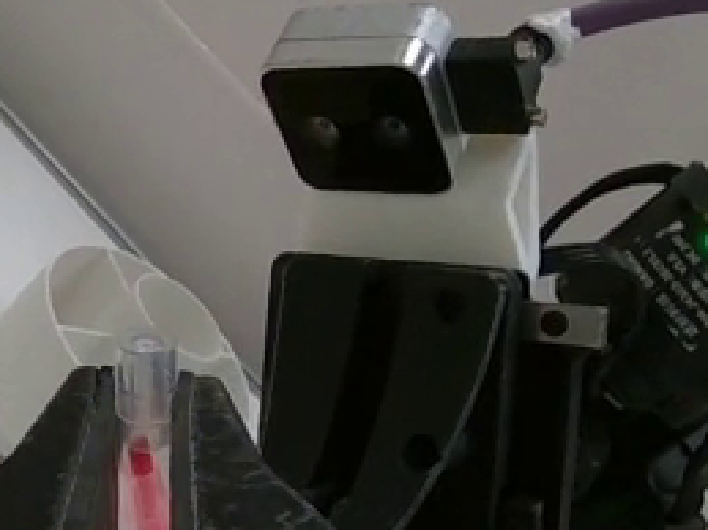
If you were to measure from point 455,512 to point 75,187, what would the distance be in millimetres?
688

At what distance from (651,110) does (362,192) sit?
58.3 centimetres

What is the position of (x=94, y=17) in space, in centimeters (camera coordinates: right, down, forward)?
(-21.8, -20.8, 87.7)

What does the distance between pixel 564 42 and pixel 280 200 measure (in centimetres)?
63.3

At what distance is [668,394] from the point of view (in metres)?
0.309

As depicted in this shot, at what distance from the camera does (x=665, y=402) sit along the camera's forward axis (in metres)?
0.312

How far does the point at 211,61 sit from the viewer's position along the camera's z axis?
86.5 centimetres

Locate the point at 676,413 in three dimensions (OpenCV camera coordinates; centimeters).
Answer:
(8.9, 4.2, 31.5)

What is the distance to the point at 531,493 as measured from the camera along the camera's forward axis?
0.246 m

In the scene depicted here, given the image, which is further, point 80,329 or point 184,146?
point 184,146

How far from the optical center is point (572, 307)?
0.801 feet

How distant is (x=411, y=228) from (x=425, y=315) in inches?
1.12

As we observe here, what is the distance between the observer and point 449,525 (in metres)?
0.239

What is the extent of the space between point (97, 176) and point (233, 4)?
191mm

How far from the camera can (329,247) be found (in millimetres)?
268

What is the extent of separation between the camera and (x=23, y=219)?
0.764 metres

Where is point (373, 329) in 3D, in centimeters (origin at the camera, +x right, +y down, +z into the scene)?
(0.4, 1.5, 24.8)

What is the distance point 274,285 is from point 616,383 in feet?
0.367

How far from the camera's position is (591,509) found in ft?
1.163
